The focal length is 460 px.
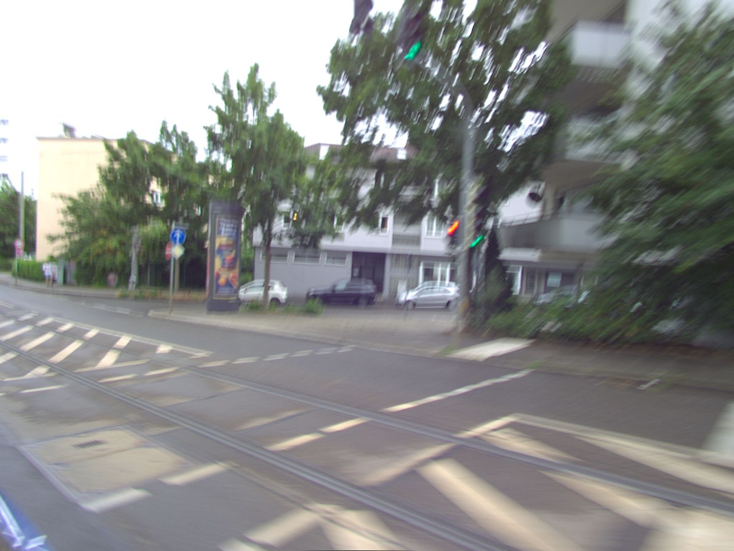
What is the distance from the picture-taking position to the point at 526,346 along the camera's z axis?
11.0 metres

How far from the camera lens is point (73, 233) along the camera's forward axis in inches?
1451

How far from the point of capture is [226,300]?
20059 millimetres

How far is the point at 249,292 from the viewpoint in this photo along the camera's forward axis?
2891 centimetres

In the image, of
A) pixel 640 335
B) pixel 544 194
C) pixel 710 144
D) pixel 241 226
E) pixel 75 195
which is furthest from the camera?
pixel 75 195

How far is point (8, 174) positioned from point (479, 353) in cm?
8872

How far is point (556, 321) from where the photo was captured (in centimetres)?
1099

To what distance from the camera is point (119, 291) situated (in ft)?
109

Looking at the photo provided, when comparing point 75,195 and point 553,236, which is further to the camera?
point 75,195

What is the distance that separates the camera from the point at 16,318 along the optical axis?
1724 cm

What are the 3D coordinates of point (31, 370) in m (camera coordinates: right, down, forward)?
(-5.88, 1.62, 7.98)

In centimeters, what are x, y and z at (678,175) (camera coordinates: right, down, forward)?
(584, -182, 864)

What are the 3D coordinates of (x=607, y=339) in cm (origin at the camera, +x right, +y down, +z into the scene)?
(557, 143, 1067)

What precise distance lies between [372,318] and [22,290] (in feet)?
89.9

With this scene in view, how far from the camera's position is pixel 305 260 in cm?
3413

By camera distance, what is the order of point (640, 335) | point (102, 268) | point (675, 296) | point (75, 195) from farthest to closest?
point (75, 195) > point (102, 268) > point (640, 335) > point (675, 296)

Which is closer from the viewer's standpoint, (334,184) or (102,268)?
(334,184)

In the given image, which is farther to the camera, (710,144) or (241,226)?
(241,226)

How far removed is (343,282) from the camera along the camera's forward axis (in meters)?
29.7

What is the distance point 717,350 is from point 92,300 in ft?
100

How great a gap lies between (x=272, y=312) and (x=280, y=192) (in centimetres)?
578

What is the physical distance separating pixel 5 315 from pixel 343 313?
1525 centimetres

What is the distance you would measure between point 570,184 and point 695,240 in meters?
10.0
